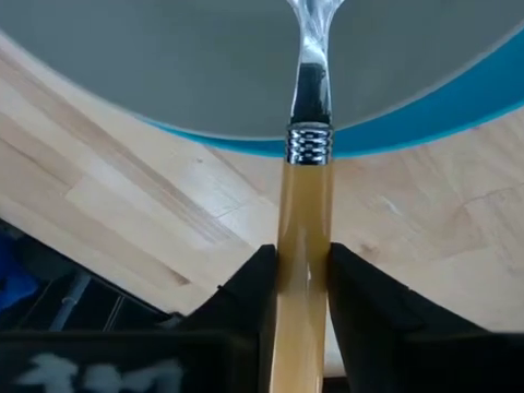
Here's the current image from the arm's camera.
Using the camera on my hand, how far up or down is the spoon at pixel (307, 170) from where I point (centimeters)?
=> up by 3.0 centimetres
